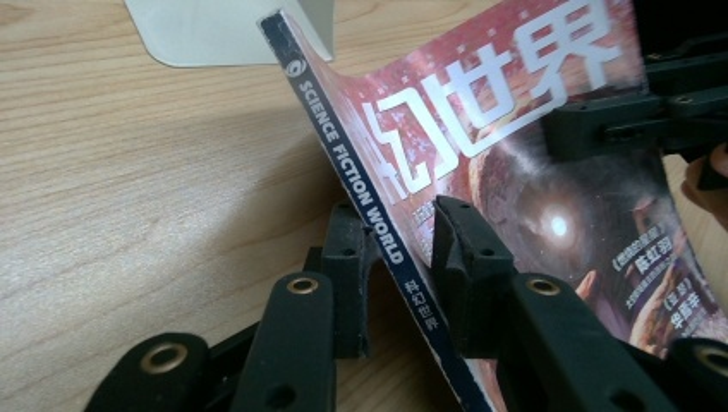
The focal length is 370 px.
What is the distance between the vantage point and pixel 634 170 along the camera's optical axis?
17.9 centimetres

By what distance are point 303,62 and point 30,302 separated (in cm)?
9.1

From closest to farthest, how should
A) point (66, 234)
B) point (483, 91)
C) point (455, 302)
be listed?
point (455, 302), point (66, 234), point (483, 91)

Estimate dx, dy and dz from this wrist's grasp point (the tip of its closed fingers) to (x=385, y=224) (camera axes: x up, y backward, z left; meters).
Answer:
(0.003, 0.027, 0.005)

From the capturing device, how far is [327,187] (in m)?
0.154

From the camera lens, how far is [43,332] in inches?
3.61

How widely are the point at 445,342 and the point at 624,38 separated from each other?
15.3cm

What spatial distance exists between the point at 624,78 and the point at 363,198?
146 millimetres

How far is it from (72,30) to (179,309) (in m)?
0.110

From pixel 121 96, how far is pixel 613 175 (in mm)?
213

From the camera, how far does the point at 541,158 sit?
17.2cm

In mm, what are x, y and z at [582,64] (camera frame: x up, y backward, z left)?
(61, -159, -94)

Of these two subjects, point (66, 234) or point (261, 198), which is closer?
point (66, 234)

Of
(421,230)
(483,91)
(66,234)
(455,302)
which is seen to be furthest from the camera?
(483,91)

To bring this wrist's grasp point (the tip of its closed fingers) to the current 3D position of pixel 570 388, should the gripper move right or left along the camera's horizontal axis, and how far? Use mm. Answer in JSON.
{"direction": "right", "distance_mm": 17}

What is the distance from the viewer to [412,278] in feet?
0.283

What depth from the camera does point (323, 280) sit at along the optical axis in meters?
0.072

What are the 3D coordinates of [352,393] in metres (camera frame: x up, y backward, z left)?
(-0.060, -0.119, 0.004)

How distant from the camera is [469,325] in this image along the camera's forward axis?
0.078 meters

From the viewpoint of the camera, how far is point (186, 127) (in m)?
0.137

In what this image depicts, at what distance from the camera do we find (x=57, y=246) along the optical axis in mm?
101

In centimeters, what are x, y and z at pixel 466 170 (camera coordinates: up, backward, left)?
(1.6, -16.4, -4.5)

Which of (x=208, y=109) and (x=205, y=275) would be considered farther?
(x=208, y=109)

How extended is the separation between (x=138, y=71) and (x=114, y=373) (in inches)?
4.84

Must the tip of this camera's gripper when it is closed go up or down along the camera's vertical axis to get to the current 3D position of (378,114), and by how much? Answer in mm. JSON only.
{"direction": "up", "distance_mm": 44}

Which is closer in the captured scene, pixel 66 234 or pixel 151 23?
pixel 66 234

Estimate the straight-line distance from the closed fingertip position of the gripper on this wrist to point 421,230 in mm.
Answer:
25
